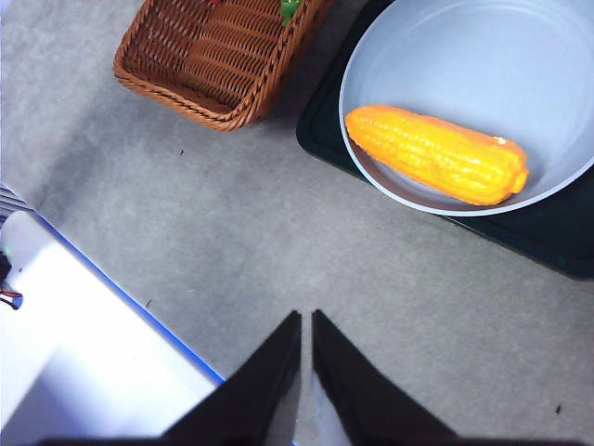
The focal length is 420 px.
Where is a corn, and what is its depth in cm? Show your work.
Location: (477, 167)
Opposite edges: (347, 128), (524, 182)
Size in pixels = √((524 - 347)² + (182 - 128)²) = 185 px
Physical size ≈ 13.1 cm
Depth = focal length · physical size / size in pixels = 420 · 13.1 / 185 = 29.7 cm
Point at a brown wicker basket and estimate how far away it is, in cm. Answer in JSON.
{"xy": [215, 62], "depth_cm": 43.8}
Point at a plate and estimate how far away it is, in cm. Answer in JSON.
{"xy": [496, 67], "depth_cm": 32.6}
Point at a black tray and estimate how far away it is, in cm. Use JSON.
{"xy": [551, 231], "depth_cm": 28.4}
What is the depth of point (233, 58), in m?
0.430
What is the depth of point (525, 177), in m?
0.272
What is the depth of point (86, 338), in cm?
42.5
